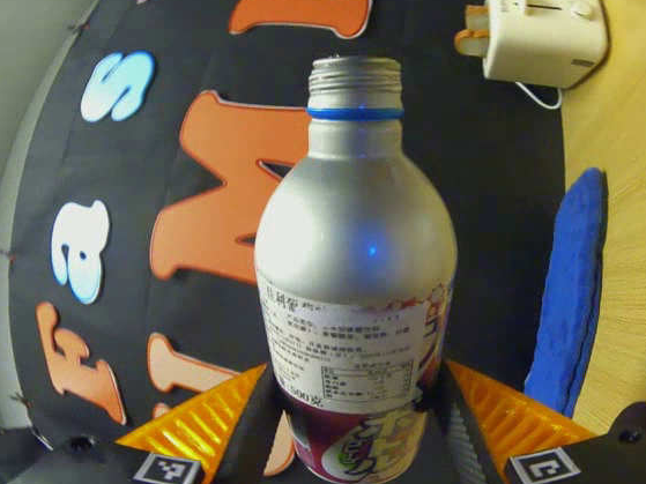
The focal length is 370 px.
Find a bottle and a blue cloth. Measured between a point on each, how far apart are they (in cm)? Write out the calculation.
Bottle: pixel (356, 240), depth ≈ 8.4 cm
Blue cloth: pixel (572, 281), depth ≈ 31.7 cm
Gap across the image ≈ 23.6 cm
Depth gap = 31.7 - 8.4 = 23.3 cm
Distance = √(gap across the image² + depth gap²) = √(23.6² + 23.3²) = 33.2 cm
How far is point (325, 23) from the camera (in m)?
0.57
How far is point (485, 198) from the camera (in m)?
0.47
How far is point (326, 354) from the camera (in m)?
0.09
